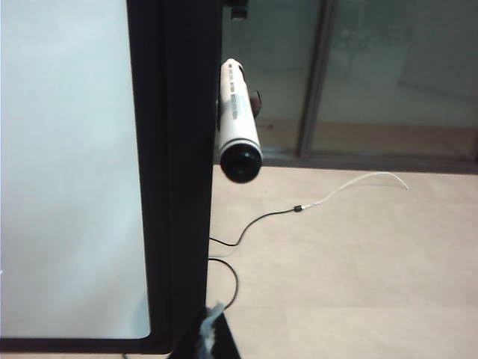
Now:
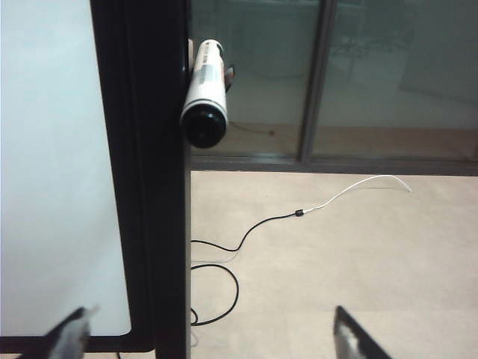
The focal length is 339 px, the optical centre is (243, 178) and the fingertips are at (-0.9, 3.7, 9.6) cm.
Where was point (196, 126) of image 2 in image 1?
[235, 164]
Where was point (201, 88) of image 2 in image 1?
[236, 124]
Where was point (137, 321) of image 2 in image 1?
[157, 325]
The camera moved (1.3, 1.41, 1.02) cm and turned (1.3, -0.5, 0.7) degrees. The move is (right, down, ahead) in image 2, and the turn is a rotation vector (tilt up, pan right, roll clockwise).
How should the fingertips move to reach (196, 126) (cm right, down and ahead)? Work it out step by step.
Match in image 1: (235, 164)
Lens distortion: small
Without the rotation = (235, 164) rotated by (-1.3, 0.5, -0.7) degrees = (238, 172)
Shift in y = 172 - 126 = 46 px
Pixels from centre = 172 - 178 = -6 px
Depth = (focal length · move down - pixels from centre · move ahead) / shift = (339 · 1.41 - (-6) · 1.02) / 46 = (477.99 - (-6.12)) / 46 = 484.11 / 46 = 10.5 cm
Right of the camera = (x - centre x) · depth / focal length = (196 - 243) · 10.5 / 339 = -1.5 cm
Down from the camera = (y - centre y) · depth / focal length = (126 - 178) · 10.5 / 339 = -1.6 cm
Offset = (right, down, depth) - fingertips = (-1.5, -1.6, 10.5) - (-0.9, 3.7, 9.6) = (-0.6, -5.3, 0.9) cm
Between the fingers? no
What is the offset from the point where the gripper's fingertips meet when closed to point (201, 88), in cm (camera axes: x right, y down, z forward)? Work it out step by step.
Match in image 1: (236, 124)
Lens distortion: small
Without the rotation = (236, 124) rotated by (-1.3, 0.5, -0.7) degrees = (238, 132)
Shift in y = 132 - 88 = 44 px
Pixels from centre = 132 - 178 = -46 px
Depth = (focal length · move down - pixels from centre · move ahead) / shift = (339 · 1.41 - (-46) · 1.02) / 44 = (477.99 - (-46.92)) / 44 = 524.91 / 44 = 11.9 cm
Right of the camera = (x - centre x) · depth / focal length = (201 - 243) · 11.9 / 339 = -1.5 cm
Down from the camera = (y - centre y) · depth / focal length = (88 - 178) · 11.9 / 339 = -3.2 cm
Offset = (right, down, depth) - fingertips = (-1.5, -3.2, 11.9) - (-0.9, 3.7, 9.6) = (-0.6, -6.9, 2.3) cm
Between the fingers? no
